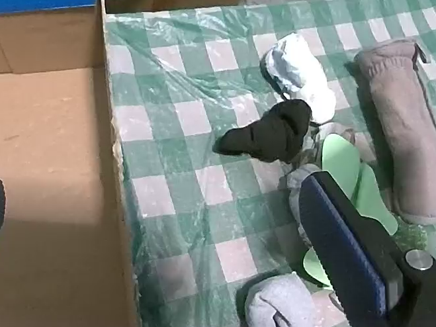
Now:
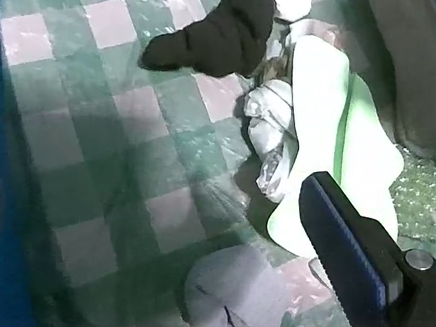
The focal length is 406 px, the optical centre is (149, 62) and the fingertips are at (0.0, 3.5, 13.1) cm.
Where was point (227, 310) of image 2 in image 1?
[275, 317]
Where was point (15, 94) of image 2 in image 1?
[127, 163]
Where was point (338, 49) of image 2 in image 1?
[353, 144]
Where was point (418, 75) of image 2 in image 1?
[411, 164]
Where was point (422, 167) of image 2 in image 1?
[412, 230]
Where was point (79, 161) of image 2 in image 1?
[171, 214]
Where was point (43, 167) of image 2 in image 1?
[147, 216]
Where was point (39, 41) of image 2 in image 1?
[143, 126]
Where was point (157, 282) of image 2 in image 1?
[223, 303]
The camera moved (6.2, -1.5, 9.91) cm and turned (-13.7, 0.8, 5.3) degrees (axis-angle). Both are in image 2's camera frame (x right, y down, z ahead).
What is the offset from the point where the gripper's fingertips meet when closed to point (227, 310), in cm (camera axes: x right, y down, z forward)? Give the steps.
Match in image 1: (275, 317)
Lens distortion: too large to triangulate
Depth ≈ 17.1 cm
Right of the camera ≈ 3.8 cm
Down from the camera ≈ 12.2 cm
Offset = (right, down, depth) − fingertips = (3.8, 12.2, 17.1) − (0.0, 3.5, 13.1) = (3.8, 8.7, 4.0) cm
Is that point where the fingertips would close? no
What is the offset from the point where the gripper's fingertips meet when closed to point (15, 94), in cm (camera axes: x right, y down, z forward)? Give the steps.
Match in image 1: (127, 163)
Lens distortion: small
Without the rotation = (127, 163) rotated by (13.7, -0.8, -5.3) degrees = (127, 66)
Parallax in x = 127 − 15 = 112 px
Pixels from centre = 127 − 149 = -22 px
Depth = (focal length × move right − pixels from centre × move ahead) ÷ parallax = (406 × 6.2 − (-22) × 9.91) ÷ 112 = (2517.2 − (-218.02)) ÷ 112 = 2735.22 ÷ 112 = 24.4 cm
Right of the camera ≈ -8.4 cm
Down from the camera ≈ 2.0 cm
Offset = (right, down, depth) − fingertips = (-8.4, 2.0, 24.4) − (0.0, 3.5, 13.1) = (-8.4, -1.5, 11.3) cm
Is that point where the fingertips would close? no
